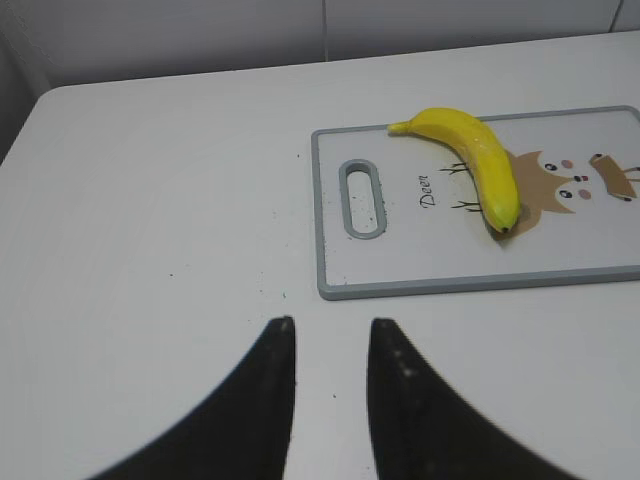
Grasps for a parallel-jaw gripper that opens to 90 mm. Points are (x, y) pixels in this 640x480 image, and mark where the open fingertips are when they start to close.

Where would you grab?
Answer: [[444, 161], [521, 181]]

